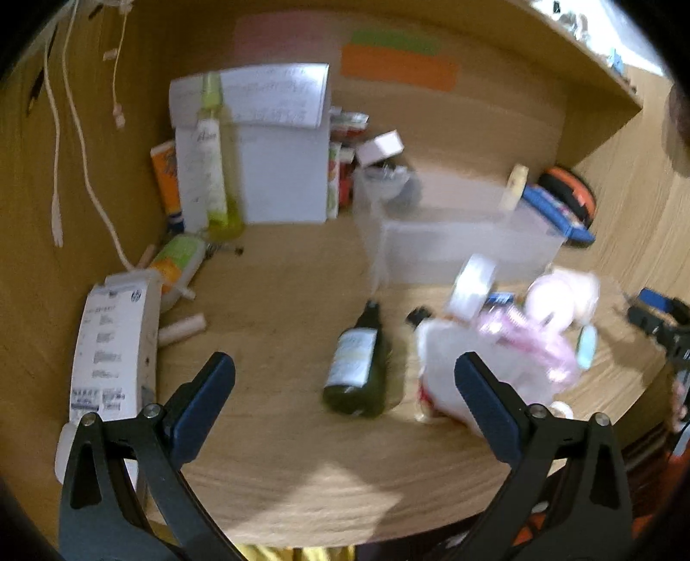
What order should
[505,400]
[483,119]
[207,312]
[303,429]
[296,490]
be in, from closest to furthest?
[505,400] < [296,490] < [303,429] < [207,312] < [483,119]

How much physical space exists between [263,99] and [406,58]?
27.1 cm

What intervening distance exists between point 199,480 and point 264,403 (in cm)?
7.6

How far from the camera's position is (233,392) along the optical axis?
17.0 cm

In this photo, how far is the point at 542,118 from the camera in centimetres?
37.5

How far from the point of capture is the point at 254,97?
0.746ft

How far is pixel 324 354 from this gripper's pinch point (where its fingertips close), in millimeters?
80

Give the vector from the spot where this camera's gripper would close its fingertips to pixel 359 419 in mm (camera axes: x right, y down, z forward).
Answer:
(10, 61, 33)

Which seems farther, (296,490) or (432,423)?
(432,423)

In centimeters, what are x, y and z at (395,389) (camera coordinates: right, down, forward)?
(3.8, 8.1, 18.4)

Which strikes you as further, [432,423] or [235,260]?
[235,260]

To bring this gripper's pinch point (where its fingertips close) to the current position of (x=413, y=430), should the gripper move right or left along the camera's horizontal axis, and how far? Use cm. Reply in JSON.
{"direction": "right", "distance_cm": 4.8}

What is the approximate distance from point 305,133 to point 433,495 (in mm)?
369

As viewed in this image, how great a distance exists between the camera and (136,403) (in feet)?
0.373

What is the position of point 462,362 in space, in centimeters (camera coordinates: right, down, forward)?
(4.8, 3.4, 9.7)

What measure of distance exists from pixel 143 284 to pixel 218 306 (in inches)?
3.12

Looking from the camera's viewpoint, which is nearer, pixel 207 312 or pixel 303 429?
pixel 303 429

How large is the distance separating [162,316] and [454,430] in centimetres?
27.4

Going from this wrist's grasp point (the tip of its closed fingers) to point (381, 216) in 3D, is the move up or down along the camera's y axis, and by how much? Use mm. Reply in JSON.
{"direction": "up", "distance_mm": 90}

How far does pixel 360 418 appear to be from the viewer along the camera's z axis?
16.5 centimetres

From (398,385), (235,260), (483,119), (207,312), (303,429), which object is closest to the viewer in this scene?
(303,429)

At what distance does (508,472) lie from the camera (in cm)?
12.5

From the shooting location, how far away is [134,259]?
0.773ft

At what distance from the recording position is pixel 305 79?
0.210m

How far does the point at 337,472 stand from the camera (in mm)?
134

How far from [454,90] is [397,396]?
0.486 m

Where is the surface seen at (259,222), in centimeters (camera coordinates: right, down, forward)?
(-12.2, -8.1, 35.8)
